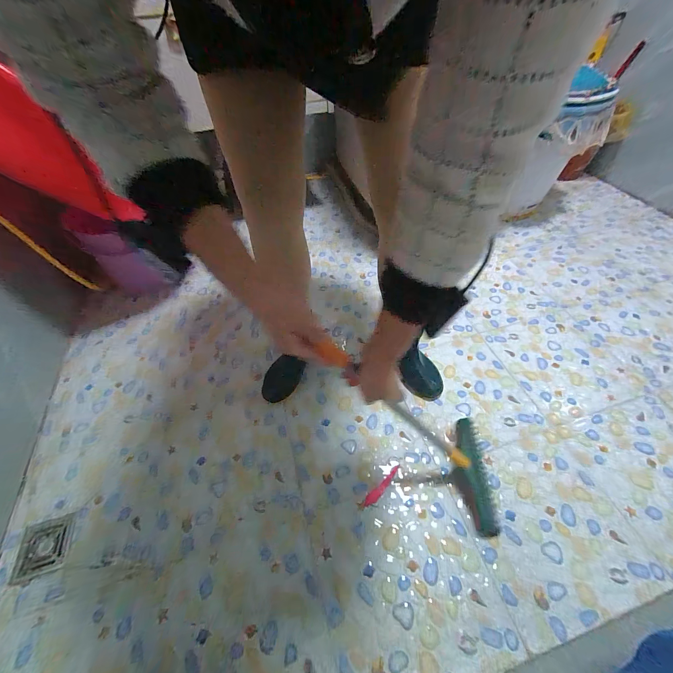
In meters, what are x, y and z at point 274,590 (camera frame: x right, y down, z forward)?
(-0.115, 0.473, 0.552)

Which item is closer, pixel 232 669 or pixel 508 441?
pixel 232 669

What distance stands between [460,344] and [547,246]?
2.224ft

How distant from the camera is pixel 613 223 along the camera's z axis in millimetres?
1198

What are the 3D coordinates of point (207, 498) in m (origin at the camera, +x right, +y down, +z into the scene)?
(-0.282, 0.352, 0.645)

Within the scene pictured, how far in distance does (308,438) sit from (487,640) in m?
0.471

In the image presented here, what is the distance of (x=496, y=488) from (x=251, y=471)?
53.9 centimetres

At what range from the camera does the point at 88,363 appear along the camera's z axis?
0.866m

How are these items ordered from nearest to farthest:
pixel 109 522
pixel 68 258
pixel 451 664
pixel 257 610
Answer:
1. pixel 451 664
2. pixel 257 610
3. pixel 109 522
4. pixel 68 258

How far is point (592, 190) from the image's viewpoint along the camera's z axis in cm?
137.6

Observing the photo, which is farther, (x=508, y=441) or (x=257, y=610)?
(x=508, y=441)

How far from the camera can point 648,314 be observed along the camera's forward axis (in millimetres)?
903

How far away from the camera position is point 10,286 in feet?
2.513

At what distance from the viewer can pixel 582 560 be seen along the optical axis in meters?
0.551

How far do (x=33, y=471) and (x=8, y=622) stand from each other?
274 millimetres

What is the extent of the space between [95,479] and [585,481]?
1.096 meters

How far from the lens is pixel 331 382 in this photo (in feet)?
2.675

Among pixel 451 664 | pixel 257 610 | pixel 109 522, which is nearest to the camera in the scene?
pixel 451 664

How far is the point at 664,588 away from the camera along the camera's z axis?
52.0cm

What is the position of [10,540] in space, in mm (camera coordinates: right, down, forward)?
(-668, 418, 608)

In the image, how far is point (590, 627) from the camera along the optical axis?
0.495 meters

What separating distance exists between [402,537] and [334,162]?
143.0 cm
